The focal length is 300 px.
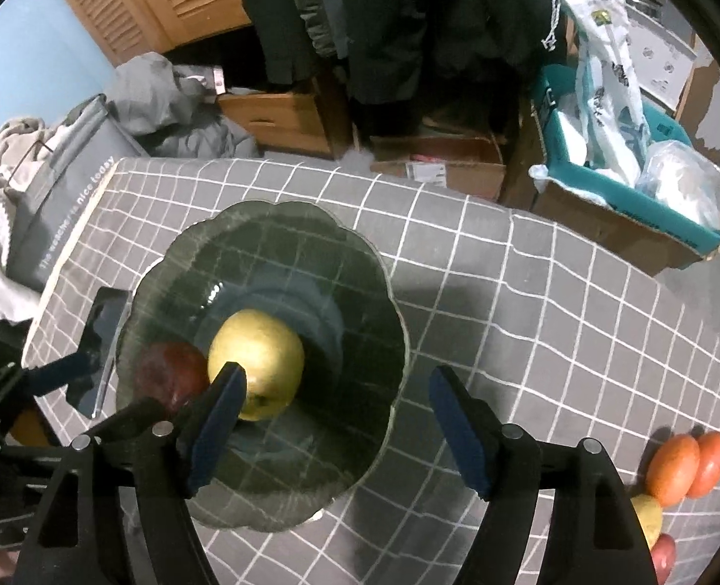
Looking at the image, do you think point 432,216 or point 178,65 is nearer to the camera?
point 432,216

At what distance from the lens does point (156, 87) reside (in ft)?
1.476

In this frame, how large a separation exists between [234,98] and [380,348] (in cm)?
78.1

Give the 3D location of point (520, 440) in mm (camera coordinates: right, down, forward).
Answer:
(45, 41, 69)

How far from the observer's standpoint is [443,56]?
14.49 inches

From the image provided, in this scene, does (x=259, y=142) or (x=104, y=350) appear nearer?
(x=104, y=350)

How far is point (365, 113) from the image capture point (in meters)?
0.591

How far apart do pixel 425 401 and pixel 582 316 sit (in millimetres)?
137

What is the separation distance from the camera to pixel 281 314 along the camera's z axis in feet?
0.775

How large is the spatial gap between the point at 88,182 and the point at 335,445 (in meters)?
0.535

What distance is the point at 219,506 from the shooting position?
0.174 meters

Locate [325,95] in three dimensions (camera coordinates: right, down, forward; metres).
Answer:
(-0.070, -0.451, 0.590)

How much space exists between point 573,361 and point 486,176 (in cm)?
44.7

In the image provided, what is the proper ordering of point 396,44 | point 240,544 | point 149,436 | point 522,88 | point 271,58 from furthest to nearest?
point 271,58 > point 522,88 > point 396,44 > point 240,544 > point 149,436

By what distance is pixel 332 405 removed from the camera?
0.664ft

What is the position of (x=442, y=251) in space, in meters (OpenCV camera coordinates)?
(0.062, -0.031, 0.223)

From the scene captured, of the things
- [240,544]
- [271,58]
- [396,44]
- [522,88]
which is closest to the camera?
[240,544]

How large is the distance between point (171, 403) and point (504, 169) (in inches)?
24.11

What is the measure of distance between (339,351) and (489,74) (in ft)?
1.501

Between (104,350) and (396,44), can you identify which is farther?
(396,44)

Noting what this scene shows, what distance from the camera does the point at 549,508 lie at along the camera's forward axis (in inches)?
5.71

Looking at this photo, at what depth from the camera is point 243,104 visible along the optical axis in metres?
0.651

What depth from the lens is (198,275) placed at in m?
0.253
